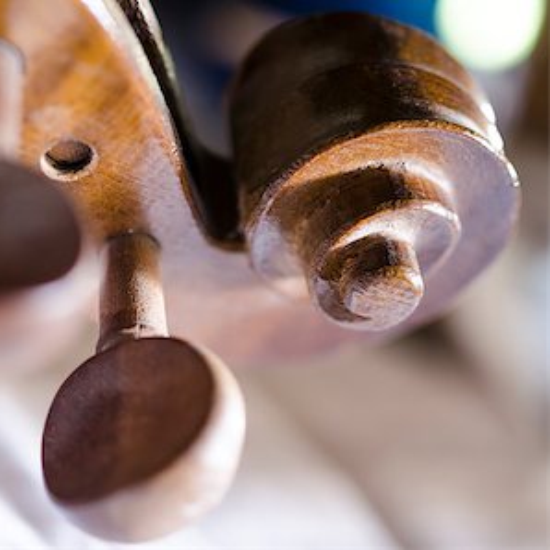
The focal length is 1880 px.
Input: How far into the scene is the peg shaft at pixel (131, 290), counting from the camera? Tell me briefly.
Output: 7.6 inches.
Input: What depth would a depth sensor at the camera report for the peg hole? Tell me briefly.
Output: I'd say 8.0 inches.
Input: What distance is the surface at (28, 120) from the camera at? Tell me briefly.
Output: 7.8 inches from the camera.
